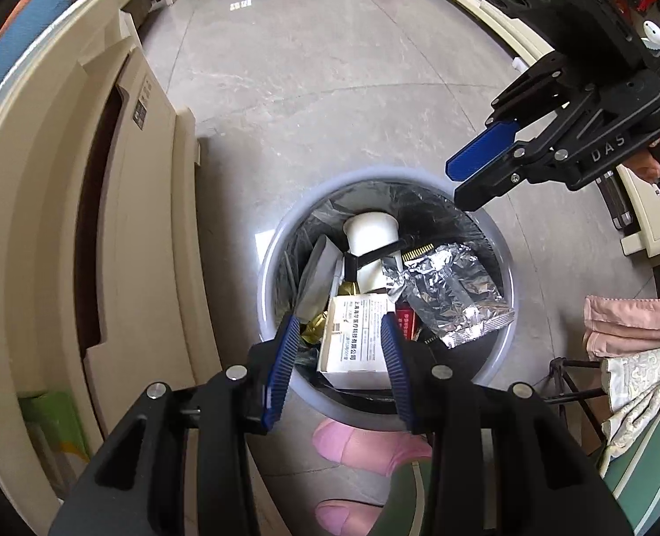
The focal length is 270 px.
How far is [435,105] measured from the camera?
548mm

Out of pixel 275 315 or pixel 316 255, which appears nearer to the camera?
pixel 275 315

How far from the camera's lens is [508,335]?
8.42 inches

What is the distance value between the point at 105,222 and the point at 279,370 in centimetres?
23.3

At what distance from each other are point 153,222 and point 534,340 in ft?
2.31

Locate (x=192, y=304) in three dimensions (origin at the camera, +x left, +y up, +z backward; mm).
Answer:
(198, -54, -356)

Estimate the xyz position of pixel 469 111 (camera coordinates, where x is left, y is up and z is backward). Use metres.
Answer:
(-0.353, 0.399, -0.549)

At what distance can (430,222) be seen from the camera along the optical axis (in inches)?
11.41

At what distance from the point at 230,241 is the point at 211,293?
10.1cm

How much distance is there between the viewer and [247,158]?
513mm

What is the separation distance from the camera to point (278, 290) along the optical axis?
0.25 m

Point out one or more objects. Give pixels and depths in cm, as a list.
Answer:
- black comb (378,256): 29.6 cm
- bin (502,264): 22.8 cm

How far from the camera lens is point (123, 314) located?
199 mm

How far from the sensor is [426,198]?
264 mm

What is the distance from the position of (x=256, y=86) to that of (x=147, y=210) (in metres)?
0.47

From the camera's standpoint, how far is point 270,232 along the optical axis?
1.583ft

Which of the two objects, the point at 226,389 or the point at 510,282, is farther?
the point at 510,282

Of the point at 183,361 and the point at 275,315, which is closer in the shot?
the point at 275,315
